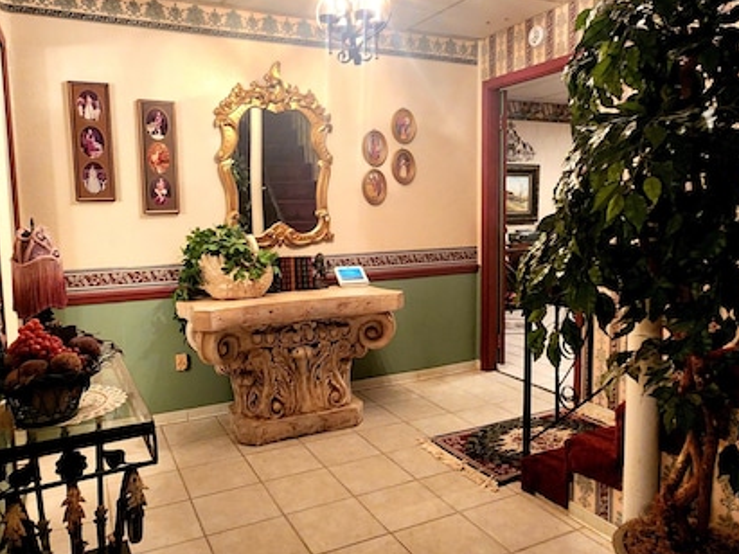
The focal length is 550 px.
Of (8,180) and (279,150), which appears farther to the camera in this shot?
(279,150)

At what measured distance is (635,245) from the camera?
1376 millimetres

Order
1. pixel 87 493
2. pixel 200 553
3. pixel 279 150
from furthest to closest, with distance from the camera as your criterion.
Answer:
pixel 279 150, pixel 87 493, pixel 200 553

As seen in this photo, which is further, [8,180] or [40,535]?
[8,180]

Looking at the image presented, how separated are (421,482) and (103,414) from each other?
176 cm

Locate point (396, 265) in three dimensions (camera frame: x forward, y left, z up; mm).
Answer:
(4400, -215, 97)

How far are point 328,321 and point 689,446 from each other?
2230mm

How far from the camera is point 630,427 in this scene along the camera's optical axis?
1.95 m

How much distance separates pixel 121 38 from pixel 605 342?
358 centimetres

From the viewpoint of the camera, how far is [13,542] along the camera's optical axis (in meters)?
1.44

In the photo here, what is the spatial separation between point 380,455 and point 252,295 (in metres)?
1.23

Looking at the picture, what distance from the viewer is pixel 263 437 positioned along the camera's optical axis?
3.31 metres

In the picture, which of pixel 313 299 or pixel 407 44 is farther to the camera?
pixel 407 44

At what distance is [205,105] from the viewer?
11.8 feet

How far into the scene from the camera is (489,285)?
4.73 m

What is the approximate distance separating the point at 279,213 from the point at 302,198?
0.69ft

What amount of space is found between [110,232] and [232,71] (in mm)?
1347

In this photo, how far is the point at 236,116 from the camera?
366 centimetres

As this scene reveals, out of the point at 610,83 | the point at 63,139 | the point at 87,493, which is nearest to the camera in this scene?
the point at 610,83

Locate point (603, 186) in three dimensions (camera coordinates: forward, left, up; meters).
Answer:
(1.20, -0.51, 0.20)

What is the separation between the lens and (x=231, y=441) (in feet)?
11.0

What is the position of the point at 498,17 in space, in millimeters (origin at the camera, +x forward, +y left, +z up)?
(3911, -932, 1875)

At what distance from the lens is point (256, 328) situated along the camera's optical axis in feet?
10.5
